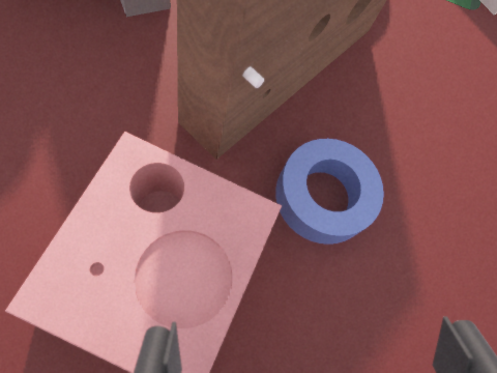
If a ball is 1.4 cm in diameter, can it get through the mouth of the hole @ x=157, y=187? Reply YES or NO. YES
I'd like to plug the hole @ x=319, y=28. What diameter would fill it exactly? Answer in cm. 1.6 cm
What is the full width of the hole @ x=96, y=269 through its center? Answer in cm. 0.6 cm
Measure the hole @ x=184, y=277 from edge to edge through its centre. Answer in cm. 4.2 cm
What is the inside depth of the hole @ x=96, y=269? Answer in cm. 0.3 cm
